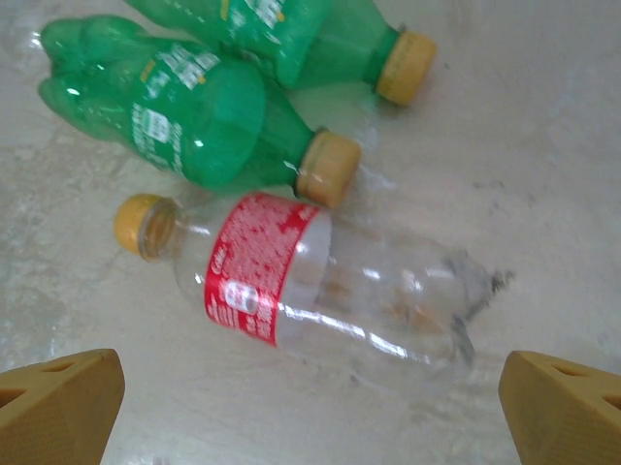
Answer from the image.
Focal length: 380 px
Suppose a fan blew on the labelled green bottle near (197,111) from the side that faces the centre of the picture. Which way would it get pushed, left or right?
left
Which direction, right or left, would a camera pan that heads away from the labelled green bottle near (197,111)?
right
